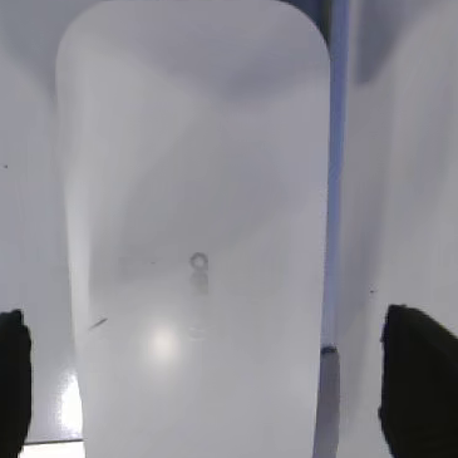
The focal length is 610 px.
vertical error from the gripper axis to the eraser @ (x=193, y=244), wrist view (centimetres)	up by 0.9
forward end effector travel left to the eraser @ (x=193, y=244) (centimetres)	2.8
